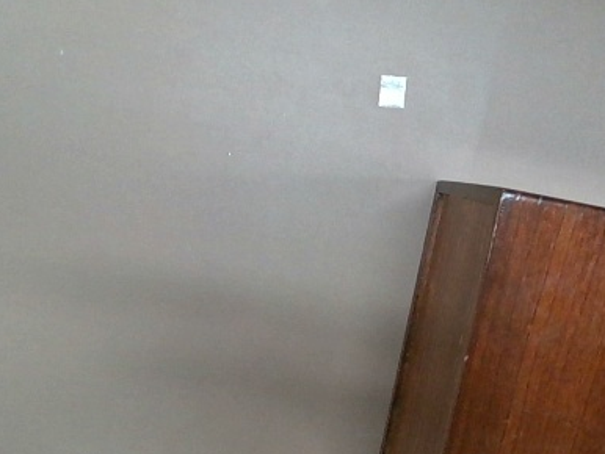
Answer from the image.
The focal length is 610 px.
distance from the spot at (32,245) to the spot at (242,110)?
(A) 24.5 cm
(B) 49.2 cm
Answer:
(A)
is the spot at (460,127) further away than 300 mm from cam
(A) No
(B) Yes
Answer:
(B)
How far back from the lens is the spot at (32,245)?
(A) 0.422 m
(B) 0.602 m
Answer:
(B)
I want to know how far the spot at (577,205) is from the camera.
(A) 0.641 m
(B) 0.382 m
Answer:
(B)
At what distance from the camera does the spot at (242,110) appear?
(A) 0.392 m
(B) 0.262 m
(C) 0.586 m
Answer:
(C)
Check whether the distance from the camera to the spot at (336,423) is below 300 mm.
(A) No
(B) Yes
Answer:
(A)
